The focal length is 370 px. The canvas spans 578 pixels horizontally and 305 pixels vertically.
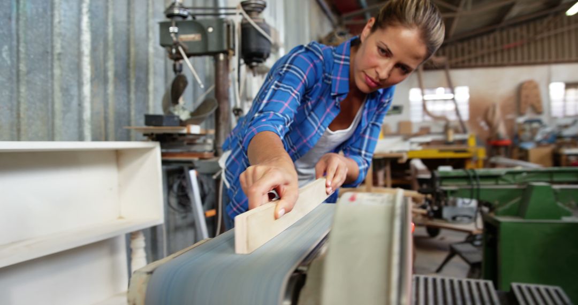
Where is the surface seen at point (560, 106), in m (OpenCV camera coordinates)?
(5.79, -0.99, 7.80)

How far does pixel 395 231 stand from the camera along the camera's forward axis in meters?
0.35

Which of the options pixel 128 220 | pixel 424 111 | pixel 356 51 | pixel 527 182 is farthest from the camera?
pixel 424 111

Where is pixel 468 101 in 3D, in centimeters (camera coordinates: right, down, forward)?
(396, -113, 808)

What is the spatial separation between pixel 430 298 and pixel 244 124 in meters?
0.56

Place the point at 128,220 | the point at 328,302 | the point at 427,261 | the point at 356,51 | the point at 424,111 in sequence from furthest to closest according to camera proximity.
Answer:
the point at 424,111
the point at 427,261
the point at 128,220
the point at 356,51
the point at 328,302

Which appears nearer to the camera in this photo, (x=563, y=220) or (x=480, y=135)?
(x=563, y=220)

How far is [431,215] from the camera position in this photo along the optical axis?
3.10 metres

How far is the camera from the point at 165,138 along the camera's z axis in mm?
1645

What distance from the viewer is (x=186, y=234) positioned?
2.34 meters

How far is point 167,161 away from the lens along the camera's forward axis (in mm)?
1737

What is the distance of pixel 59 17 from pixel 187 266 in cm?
140

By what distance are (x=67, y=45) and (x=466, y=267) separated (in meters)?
3.05

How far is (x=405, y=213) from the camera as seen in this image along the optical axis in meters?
0.38

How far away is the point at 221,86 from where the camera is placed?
189 centimetres

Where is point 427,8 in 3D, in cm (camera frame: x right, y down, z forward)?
(33, -35, 88)

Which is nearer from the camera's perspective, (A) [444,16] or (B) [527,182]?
(B) [527,182]

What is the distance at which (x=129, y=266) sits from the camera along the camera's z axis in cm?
176

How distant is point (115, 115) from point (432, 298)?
5.14ft

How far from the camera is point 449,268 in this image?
288 cm

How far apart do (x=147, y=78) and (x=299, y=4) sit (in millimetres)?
3245

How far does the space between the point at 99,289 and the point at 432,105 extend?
794 centimetres
